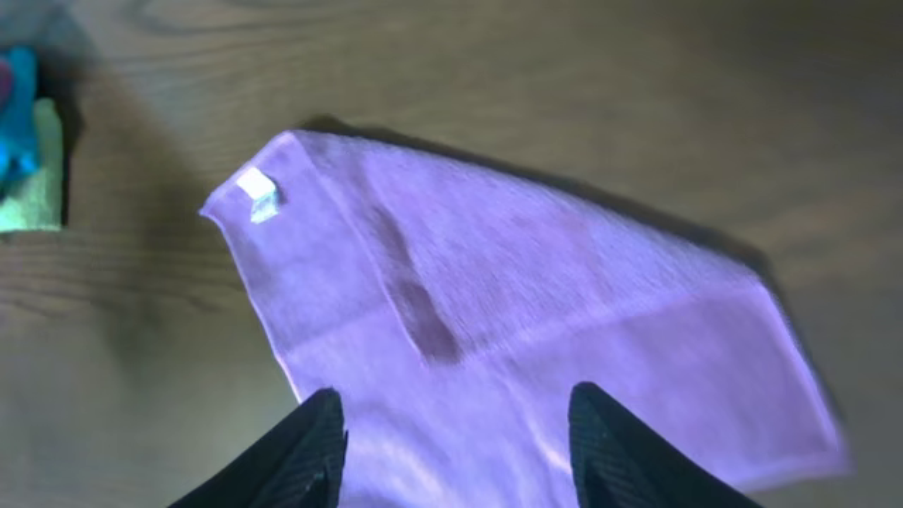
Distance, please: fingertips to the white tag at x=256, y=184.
10.8 inches

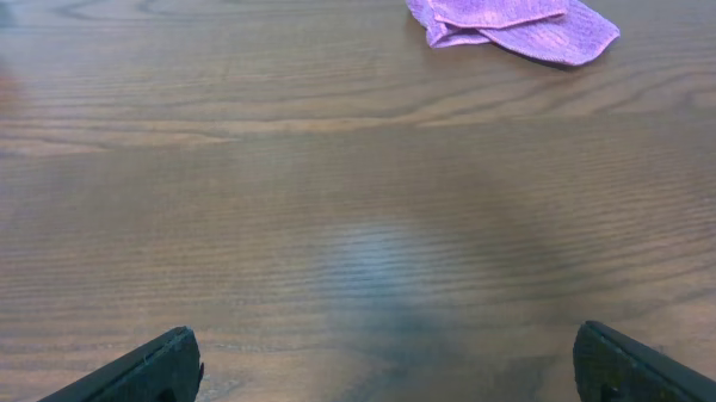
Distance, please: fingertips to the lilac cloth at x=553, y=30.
14.6 inches

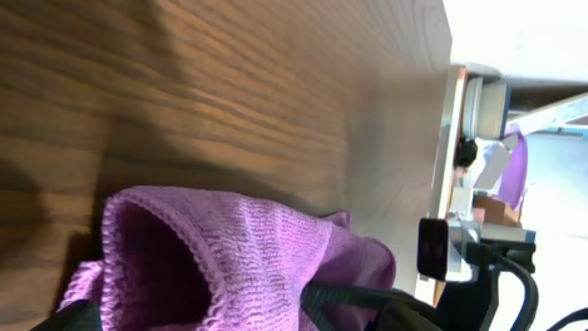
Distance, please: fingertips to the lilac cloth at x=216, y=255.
1.5 inches

